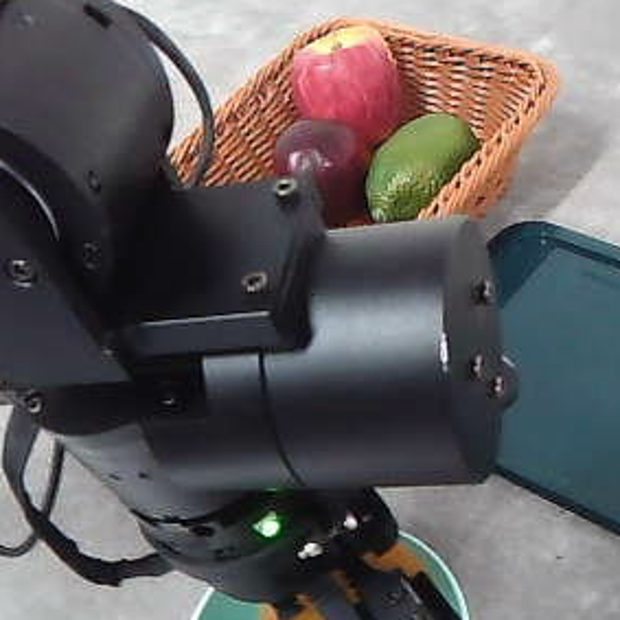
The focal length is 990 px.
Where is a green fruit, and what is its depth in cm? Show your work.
Position in the image: (417, 161)
Edge pixels: (371, 208), (460, 118)
Size in pixels = √((460 - 371)² + (208 - 118)²) = 127 px
True size ≈ 7.3 cm
Distance from the camera = focal length · true size / size in pixels = 990 · 7.3 / 127 = 56.9 cm
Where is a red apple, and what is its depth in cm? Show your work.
Position in the image: (342, 73)
Edge pixels: (292, 86), (399, 86)
Size in pixels = 399 - 292 = 107 px
True size ≈ 6.7 cm
Distance from the camera = focal length · true size / size in pixels = 990 · 6.7 / 107 = 62.0 cm
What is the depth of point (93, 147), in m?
0.200
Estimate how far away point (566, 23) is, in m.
0.715
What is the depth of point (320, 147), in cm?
57.3
